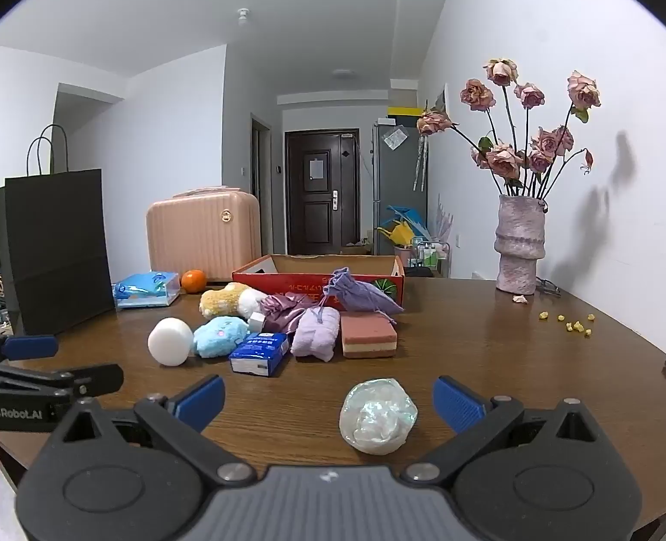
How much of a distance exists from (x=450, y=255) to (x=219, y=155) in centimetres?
227.6

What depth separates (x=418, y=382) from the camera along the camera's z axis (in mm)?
350

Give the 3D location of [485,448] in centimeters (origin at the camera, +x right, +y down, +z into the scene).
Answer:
(3.6, 4.1, 6.1)

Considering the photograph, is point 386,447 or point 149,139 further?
point 149,139

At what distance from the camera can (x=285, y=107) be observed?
182.89 inches

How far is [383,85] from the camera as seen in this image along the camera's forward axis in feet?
13.281

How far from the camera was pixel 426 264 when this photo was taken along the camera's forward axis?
2.177 meters

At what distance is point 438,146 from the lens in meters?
2.569

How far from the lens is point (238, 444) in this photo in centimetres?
24.6

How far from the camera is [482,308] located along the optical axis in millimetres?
607

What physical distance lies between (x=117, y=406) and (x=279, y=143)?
4940 millimetres

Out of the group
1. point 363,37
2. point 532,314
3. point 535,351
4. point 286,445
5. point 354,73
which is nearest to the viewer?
point 286,445

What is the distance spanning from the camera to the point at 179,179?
2919 millimetres

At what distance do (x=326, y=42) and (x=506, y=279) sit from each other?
3.210 meters

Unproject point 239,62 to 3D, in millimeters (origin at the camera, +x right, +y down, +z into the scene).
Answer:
(-1028, -2377, 2965)

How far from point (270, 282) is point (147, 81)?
143.12 inches

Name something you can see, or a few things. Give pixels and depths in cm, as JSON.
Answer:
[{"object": "crumpled pearly ball", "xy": [378, 416], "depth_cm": 22.0}]

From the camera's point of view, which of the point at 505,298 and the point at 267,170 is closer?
the point at 505,298
